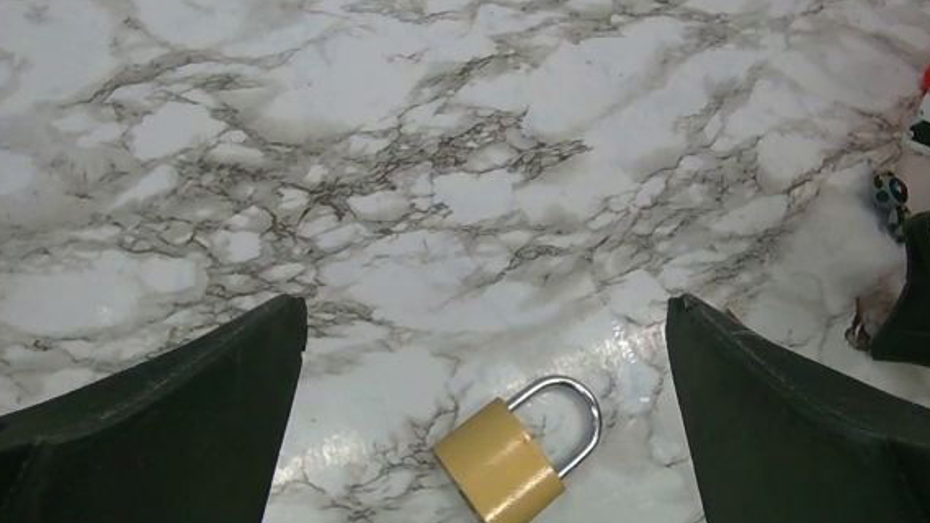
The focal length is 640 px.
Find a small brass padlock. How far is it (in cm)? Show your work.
Location: (491, 456)
Opposite edges: (465, 497), (595, 399)
Size in the image = sqrt((595 - 465)^2 + (497 - 399)^2) = 163 px
True size: about 10.2 cm
Depth = focal length * true size / size in the image = 640 * 10.2 / 163 = 40.0 cm
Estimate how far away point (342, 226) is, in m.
0.424
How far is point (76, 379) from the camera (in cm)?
35.5
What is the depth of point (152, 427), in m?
0.086
